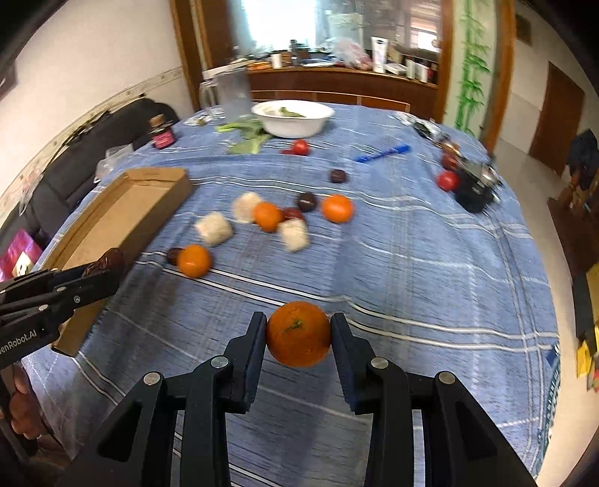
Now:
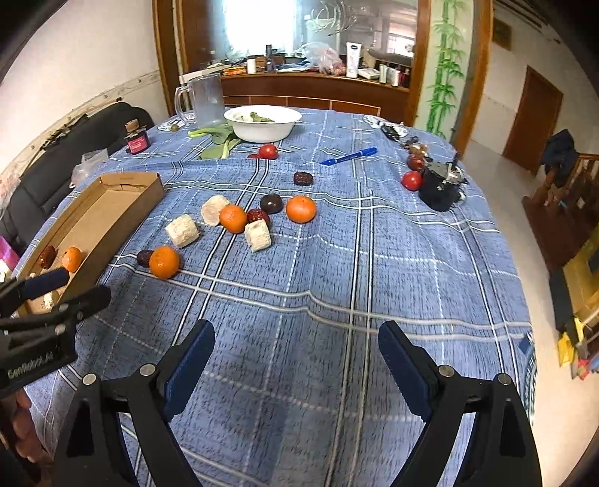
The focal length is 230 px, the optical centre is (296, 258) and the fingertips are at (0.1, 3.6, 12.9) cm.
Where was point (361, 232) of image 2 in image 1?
[398, 234]
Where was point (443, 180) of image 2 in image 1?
[477, 180]
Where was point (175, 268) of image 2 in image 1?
[206, 267]
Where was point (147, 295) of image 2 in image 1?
[175, 294]
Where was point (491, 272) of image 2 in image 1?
[524, 280]
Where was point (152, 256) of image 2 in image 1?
[182, 254]
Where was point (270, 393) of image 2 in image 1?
[301, 401]
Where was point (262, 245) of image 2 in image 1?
[297, 245]
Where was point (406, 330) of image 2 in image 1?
[442, 338]
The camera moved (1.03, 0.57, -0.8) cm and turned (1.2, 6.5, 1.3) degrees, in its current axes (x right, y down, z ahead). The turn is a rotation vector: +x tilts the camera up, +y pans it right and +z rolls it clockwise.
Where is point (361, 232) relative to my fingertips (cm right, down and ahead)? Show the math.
Match in image 1: (398, 234)
Lens distortion: small
With the camera's turn undone = (398, 234) rotated by (-1.2, -6.5, -1.3) degrees = (368, 238)
Disparity in x = 368 − 361 = 7 px, too small to triangulate
Depth ≈ 25.4 cm
Right of the camera ≈ 7.4 cm
Down from the camera ≈ -3.0 cm
Offset = (right, down, depth) − fingertips = (7.4, -3.0, 25.4) − (0.1, 3.6, 12.9) = (7.3, -6.6, 12.5) cm
Between the fingers? no
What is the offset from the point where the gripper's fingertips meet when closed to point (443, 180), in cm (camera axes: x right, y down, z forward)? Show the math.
Match in image 1: (477, 180)
Lens distortion: too large to triangulate
Depth ≈ 24.5 cm
Right of the camera ≈ 19.3 cm
Down from the camera ≈ -10.3 cm
Offset = (right, down, depth) − fingertips = (19.3, -10.3, 24.5) − (0.1, 3.6, 12.9) = (19.2, -13.9, 11.6) cm
Between the fingers? no
